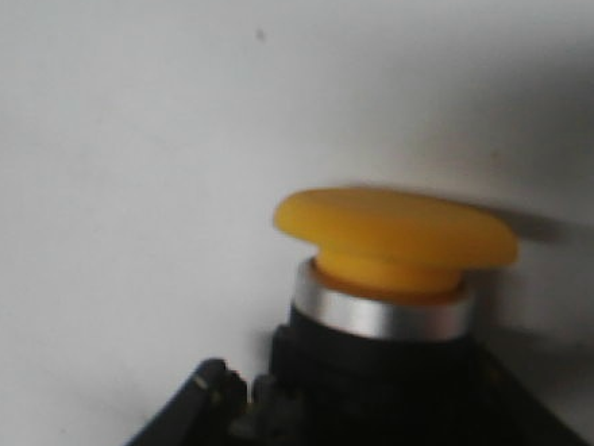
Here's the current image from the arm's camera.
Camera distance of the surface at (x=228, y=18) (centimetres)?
12 cm
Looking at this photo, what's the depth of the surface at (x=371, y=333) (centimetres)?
9 cm
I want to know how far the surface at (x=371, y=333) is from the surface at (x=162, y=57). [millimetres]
70 mm
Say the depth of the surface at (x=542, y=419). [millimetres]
85 mm
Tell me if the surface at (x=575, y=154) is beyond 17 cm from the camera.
no
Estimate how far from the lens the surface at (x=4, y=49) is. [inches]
6 in
